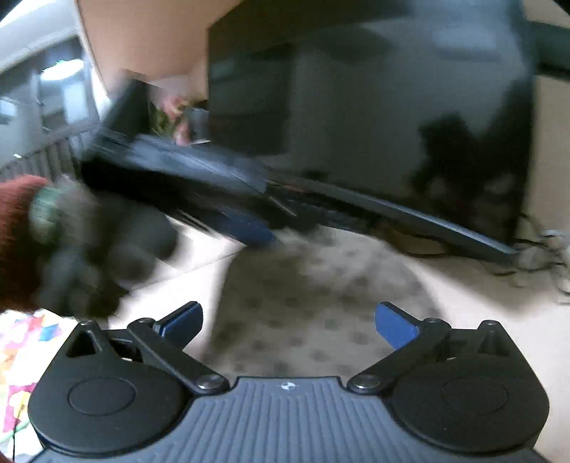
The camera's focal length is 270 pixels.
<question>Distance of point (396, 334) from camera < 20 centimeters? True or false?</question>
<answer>True.</answer>
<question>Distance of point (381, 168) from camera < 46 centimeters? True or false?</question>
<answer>True.</answer>
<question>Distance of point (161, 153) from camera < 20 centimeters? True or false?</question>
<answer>True.</answer>
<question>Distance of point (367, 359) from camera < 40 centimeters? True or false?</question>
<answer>True.</answer>
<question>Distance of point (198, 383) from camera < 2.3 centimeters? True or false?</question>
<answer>False.</answer>
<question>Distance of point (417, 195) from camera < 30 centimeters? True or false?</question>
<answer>True.</answer>
